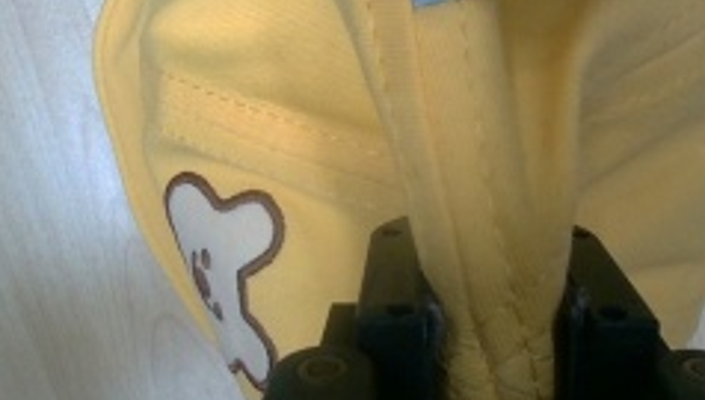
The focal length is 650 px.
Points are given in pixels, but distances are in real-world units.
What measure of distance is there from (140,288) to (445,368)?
17.8 cm

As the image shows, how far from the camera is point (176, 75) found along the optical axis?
10.9 centimetres

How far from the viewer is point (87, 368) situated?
0.242m

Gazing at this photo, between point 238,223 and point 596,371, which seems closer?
point 596,371

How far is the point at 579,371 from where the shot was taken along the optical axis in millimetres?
75

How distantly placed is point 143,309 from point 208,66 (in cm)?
15.6

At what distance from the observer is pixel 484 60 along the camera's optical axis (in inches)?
2.73

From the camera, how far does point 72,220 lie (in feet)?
0.756

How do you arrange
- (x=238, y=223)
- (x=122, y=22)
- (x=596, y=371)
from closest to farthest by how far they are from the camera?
(x=596, y=371), (x=238, y=223), (x=122, y=22)

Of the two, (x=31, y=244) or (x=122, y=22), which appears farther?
(x=31, y=244)

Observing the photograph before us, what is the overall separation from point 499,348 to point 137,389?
201 mm

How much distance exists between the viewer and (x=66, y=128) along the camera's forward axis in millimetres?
224

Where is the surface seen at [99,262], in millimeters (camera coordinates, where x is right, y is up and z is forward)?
(-88, -22, 234)

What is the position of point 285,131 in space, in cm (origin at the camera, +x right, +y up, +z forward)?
(-1.0, 1.0, 9.9)

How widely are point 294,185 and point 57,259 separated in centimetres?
16.4

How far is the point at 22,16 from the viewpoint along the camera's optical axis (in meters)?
0.216

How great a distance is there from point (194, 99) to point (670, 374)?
0.263 feet

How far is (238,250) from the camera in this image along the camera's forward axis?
11.0 centimetres

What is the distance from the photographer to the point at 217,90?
10.4cm

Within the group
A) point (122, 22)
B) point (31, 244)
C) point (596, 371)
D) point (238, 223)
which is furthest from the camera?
point (31, 244)

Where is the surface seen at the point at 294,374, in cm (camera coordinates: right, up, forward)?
(-0.6, -2.0, 7.2)

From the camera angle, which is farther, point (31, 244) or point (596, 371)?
point (31, 244)
